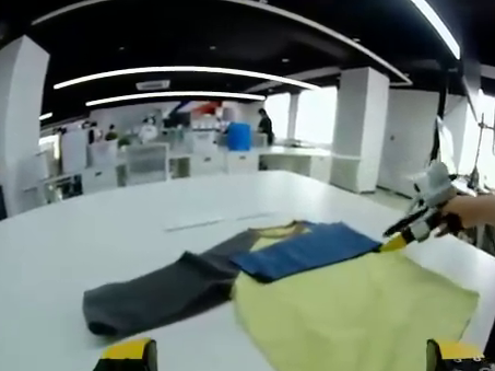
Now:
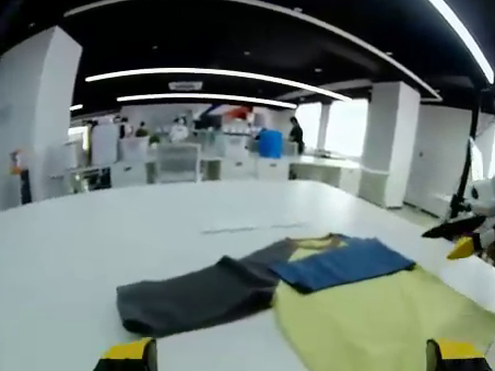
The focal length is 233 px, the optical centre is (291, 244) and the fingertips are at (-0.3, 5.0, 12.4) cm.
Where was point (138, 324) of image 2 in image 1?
[102, 326]
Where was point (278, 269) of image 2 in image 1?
[238, 261]
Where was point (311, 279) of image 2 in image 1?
[272, 268]
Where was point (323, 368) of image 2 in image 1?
[284, 358]
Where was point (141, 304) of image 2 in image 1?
[106, 306]
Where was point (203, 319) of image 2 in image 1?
[164, 316]
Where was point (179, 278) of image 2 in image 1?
[142, 278]
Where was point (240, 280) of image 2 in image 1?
[201, 275]
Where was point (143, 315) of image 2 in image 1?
[108, 317]
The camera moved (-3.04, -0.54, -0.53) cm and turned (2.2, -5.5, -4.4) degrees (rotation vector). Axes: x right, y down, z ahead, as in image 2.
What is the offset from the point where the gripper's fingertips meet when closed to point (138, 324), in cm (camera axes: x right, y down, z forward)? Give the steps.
In image 1: (102, 326)
Lens distortion: too large to triangulate
Depth by eye ≈ 21.8 cm
Right of the camera ≈ -18.0 cm
Down from the camera ≈ 9.4 cm
From the fingertips = (right, down, depth) - fingertips = (-18.0, 9.4, 21.8) - (-0.3, 5.0, 12.4) = (-17.7, 4.4, 9.4) cm
If I closed now, would that point be between the fingertips? no
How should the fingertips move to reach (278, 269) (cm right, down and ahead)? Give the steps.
In image 1: (238, 261)
Lens distortion: small
Without the rotation = (238, 261) rotated by (-2.2, 5.5, 4.4) degrees = (259, 266)
Parallax in x = 259 - 278 = -19 px
Pixels from centre = 259 - 291 = -32 px
Depth = (focal length * move right - pixels from centre * move ahead) / parallax = (233 * (-3.04) - (-32) * (-0.53)) / (-19) = (-708.32 - 16.96) / (-19) = -725.28 / (-19) = 38.2 cm
Right of the camera ≈ -2.3 cm
Down from the camera ≈ 4.2 cm
From the fingertips = (right, down, depth) - fingertips = (-2.3, 4.2, 38.2) - (-0.3, 5.0, 12.4) = (-2.0, -0.8, 25.8) cm
If I closed now, would that point be between the fingertips? no
